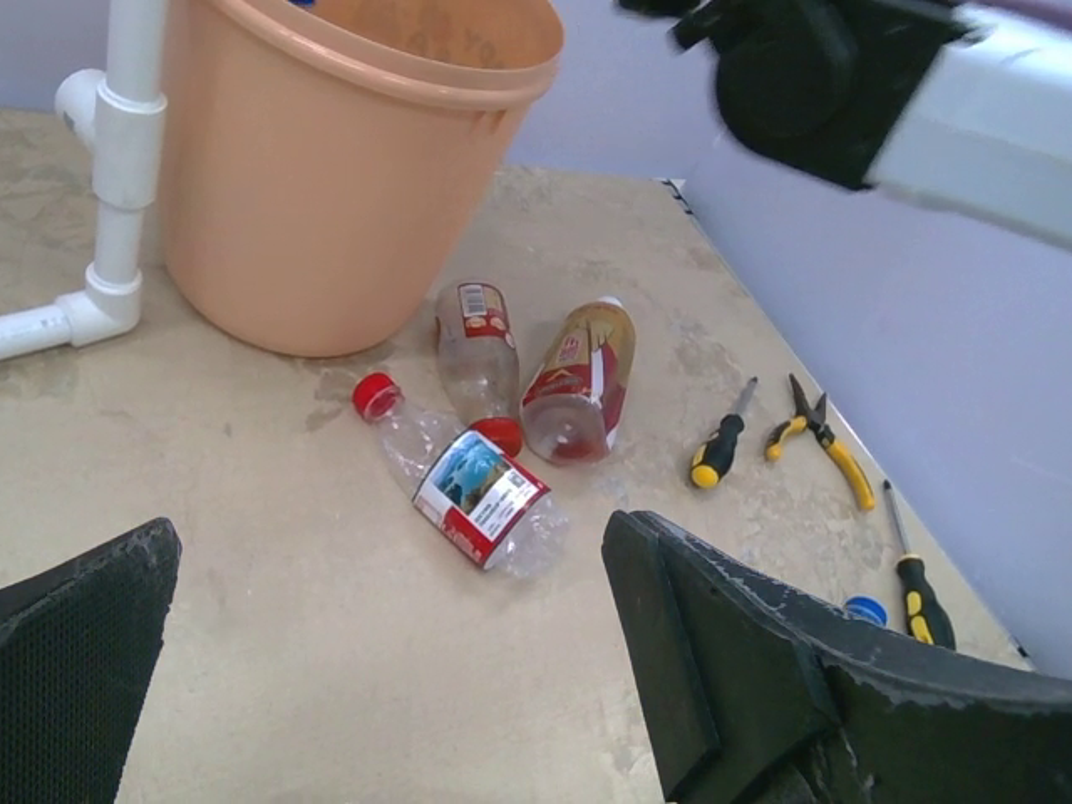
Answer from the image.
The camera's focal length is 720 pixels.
Which object has less sideways clearance from the picture's right border, the bottle at (x=478, y=494) or the yellow-and-black screwdriver at (x=927, y=620)?
the yellow-and-black screwdriver
If the yellow-and-black screwdriver at (x=927, y=620) were slid straight toward the red cap at (x=498, y=427), would it move right or left across the image?
left
